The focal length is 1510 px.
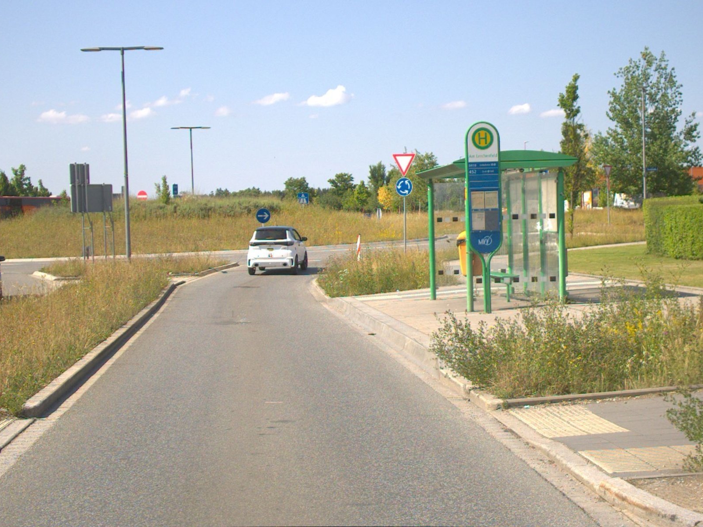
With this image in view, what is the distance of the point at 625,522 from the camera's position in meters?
7.92

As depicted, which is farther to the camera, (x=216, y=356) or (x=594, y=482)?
(x=216, y=356)

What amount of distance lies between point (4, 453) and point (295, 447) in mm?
2044

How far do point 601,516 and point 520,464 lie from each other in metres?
1.98

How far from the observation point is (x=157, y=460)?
1023cm

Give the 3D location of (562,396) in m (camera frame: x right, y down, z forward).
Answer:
(1.80, 1.13, 12.87)

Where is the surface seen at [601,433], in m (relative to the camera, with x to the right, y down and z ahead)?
(1.84, 1.24, 11.09)

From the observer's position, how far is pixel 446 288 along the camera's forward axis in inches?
1123

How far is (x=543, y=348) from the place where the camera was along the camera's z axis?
42.2ft

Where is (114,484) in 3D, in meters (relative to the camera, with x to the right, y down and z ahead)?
(-1.47, 1.36, 9.33)

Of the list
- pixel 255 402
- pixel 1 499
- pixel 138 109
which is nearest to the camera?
pixel 1 499

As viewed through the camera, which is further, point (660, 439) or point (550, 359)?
point (550, 359)

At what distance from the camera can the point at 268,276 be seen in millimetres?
44792

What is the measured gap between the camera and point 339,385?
1534cm

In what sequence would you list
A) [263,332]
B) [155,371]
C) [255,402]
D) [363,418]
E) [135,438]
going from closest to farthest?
1. [135,438]
2. [363,418]
3. [255,402]
4. [155,371]
5. [263,332]

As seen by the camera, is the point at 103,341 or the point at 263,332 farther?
the point at 263,332

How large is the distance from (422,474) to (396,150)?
1520 inches

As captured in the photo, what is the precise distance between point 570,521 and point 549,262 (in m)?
16.3

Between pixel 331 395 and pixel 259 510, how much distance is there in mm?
5965

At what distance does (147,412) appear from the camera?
13.2 m

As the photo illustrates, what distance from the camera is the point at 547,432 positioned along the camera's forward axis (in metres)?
11.4

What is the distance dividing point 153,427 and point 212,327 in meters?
13.1

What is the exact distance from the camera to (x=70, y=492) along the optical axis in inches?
353
